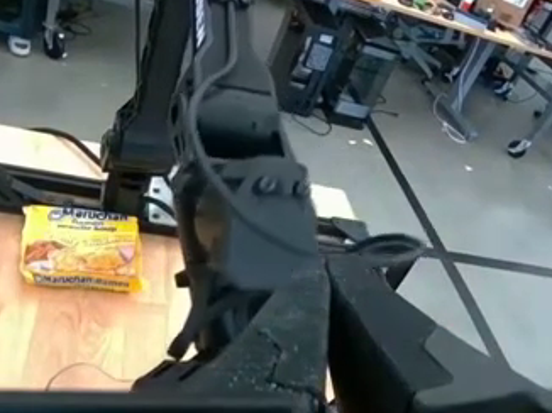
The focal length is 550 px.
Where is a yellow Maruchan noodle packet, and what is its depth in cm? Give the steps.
Position in the image: (82, 251)
Endpoints: (22, 245), (142, 253)
Apparent span = sqrt((142 - 22)^2 + (253 - 245)^2) = 120 px
Real span: about 13.5 cm
Distance = focal length * real span / apparent span = 550 * 13.5 / 120 = 61.9 cm
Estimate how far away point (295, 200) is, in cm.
33.0
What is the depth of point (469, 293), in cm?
233.8
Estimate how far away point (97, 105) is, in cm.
249.3
